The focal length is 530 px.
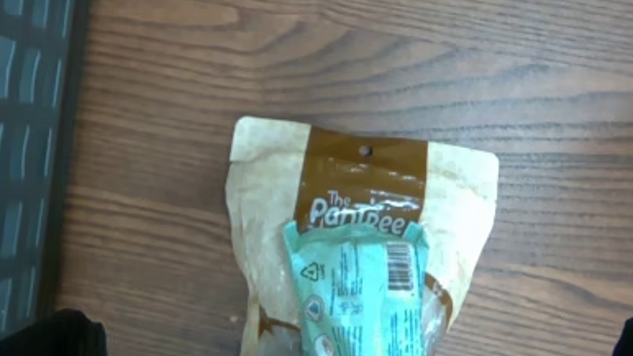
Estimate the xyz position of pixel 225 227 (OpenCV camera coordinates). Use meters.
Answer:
(-0.053, 0.029, 0.323)

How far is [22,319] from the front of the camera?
0.276 metres

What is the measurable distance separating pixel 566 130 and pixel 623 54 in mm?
56

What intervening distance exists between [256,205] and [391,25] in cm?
13.1

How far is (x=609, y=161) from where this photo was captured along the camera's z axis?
0.302 meters

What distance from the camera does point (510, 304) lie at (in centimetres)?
31.0

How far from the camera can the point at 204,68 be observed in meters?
0.321

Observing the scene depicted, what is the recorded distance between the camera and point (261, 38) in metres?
0.318

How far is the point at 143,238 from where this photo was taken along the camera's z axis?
1.074 ft

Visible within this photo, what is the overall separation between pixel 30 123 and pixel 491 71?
0.805ft

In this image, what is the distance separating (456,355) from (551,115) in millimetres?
152

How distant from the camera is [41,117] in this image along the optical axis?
0.881 ft

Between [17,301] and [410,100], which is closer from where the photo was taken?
[17,301]

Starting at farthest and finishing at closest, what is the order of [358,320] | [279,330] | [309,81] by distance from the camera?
1. [309,81]
2. [279,330]
3. [358,320]

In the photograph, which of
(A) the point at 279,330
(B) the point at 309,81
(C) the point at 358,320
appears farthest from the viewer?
(B) the point at 309,81

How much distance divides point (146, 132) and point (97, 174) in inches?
1.55

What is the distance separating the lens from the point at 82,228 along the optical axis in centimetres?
33.0

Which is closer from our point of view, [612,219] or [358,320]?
[358,320]

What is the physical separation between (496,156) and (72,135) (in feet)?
0.830

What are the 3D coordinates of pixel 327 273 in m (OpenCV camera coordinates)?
(0.006, 0.046, 0.262)

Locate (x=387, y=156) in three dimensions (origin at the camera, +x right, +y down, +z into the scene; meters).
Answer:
(0.041, -0.012, 0.300)

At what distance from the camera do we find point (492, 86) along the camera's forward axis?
30.6cm
